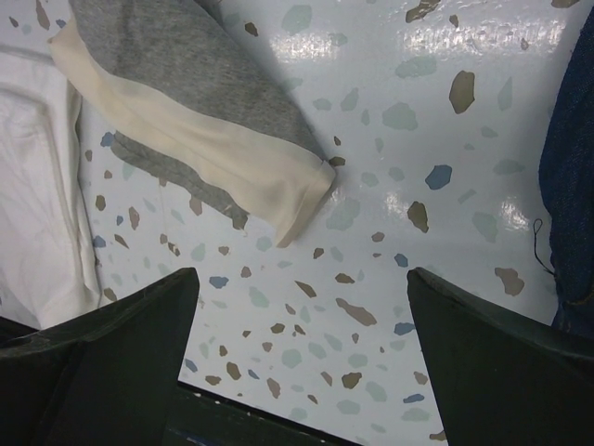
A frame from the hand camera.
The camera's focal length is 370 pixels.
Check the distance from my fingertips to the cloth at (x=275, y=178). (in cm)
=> 8.5
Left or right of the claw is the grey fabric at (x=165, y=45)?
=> left
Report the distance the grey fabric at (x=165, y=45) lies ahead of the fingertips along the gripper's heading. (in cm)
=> 12.4
